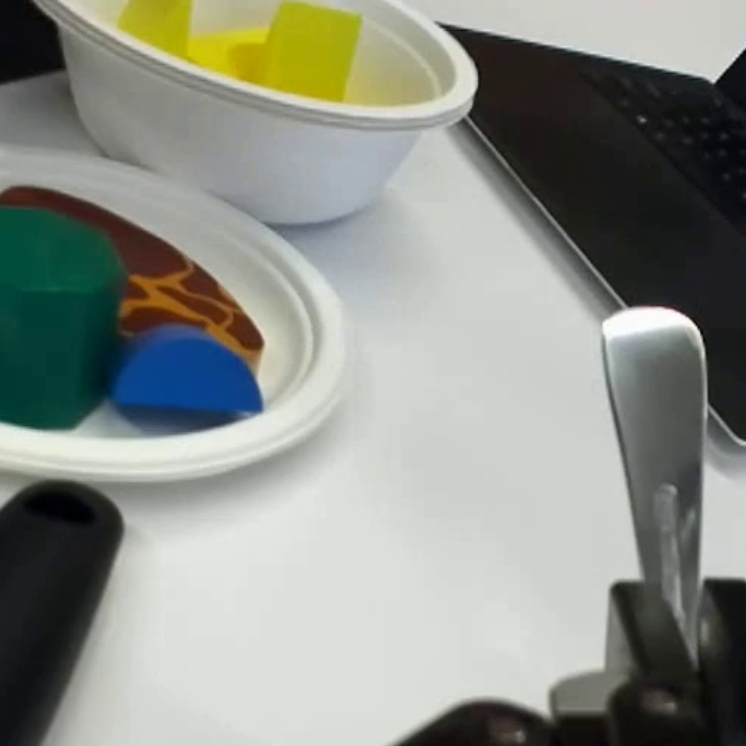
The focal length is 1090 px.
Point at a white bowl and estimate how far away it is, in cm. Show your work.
Location: (290, 154)
Opposite edges: (77, 110), (468, 110)
Size in pixels = 468 - 77 = 391 px
True size: about 12.7 cm
Distance from the camera = focal length * true size / size in pixels = 1090 * 12.7 / 391 = 35.4 cm
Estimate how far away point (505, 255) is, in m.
0.432
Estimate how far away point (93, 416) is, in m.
0.276
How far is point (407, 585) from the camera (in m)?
0.276
